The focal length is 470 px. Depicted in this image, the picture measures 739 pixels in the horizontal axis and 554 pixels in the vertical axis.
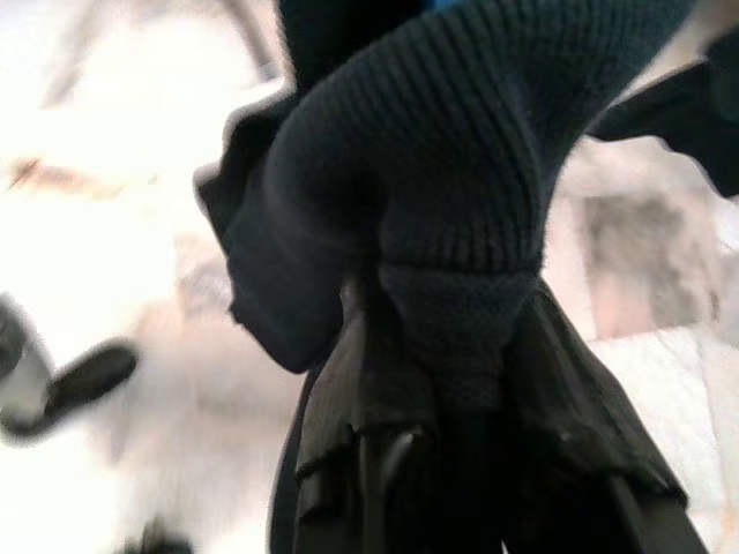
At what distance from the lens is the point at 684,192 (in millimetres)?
997

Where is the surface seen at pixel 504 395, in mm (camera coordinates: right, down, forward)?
(16, 15, 57)

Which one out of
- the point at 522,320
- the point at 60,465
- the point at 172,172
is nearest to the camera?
the point at 522,320

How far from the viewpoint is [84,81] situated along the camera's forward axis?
0.832m

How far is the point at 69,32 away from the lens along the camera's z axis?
2.849 feet

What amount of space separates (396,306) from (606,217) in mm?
998

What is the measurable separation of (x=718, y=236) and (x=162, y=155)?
3.658ft

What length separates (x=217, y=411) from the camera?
699 mm

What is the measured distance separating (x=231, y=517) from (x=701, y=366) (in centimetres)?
86.5

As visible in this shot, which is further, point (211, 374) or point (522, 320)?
point (211, 374)

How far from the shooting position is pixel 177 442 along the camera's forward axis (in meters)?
0.683

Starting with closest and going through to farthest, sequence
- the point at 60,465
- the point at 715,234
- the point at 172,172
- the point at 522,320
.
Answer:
the point at 522,320 < the point at 60,465 < the point at 172,172 < the point at 715,234

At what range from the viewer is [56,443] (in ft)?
2.120

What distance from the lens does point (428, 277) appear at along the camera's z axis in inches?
2.42

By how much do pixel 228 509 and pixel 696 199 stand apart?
1082mm

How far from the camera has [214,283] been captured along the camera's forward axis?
776mm

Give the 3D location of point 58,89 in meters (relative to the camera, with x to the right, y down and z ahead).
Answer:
(-0.559, -0.325, 0.825)

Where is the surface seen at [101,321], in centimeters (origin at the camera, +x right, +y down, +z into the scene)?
(-42.0, 7.7, 71.9)

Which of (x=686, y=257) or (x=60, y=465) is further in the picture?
(x=686, y=257)

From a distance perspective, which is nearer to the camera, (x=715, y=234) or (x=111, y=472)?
(x=111, y=472)

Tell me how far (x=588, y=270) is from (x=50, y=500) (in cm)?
94.6

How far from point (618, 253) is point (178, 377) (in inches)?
32.75

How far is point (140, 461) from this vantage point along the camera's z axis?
657 millimetres
